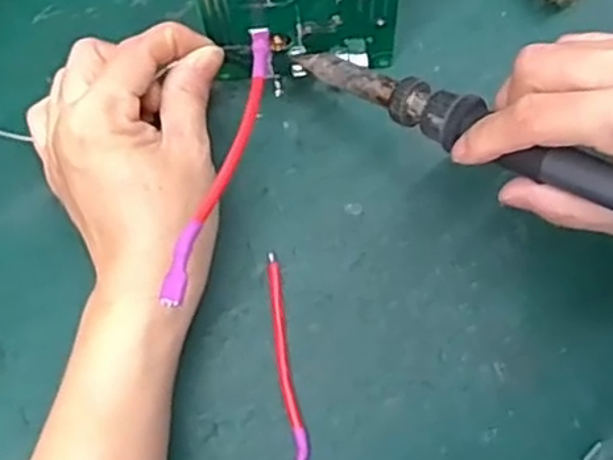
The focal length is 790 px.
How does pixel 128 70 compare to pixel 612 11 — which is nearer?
pixel 128 70

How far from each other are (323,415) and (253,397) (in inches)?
1.16

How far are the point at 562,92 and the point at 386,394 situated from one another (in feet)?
0.475

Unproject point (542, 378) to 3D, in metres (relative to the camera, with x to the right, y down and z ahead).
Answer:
(0.098, 0.061, 0.324)

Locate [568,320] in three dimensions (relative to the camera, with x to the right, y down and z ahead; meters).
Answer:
(0.112, 0.038, 0.329)

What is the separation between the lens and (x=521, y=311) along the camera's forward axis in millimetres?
330

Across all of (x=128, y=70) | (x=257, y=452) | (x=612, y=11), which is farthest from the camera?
(x=612, y=11)

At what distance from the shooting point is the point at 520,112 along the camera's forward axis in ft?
0.828

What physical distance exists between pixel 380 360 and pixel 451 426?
0.039 metres

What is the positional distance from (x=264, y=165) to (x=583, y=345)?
0.157 metres

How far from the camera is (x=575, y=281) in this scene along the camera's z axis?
33.2cm

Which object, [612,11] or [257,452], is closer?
[257,452]

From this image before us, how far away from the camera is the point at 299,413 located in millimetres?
324

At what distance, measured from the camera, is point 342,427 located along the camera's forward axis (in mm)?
323

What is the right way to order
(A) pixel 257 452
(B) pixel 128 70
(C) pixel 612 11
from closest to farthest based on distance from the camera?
1. (B) pixel 128 70
2. (A) pixel 257 452
3. (C) pixel 612 11

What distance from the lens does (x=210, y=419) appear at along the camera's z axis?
1.075ft

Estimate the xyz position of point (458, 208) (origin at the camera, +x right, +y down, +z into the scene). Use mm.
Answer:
(67, -9, 340)

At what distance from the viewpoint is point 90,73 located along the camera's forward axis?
30.0 cm

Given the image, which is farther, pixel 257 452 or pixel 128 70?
pixel 257 452

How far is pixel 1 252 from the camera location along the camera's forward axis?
0.344 m

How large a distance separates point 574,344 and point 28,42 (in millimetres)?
275

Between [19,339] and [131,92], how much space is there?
11.8 centimetres

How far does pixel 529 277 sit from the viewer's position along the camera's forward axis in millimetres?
333
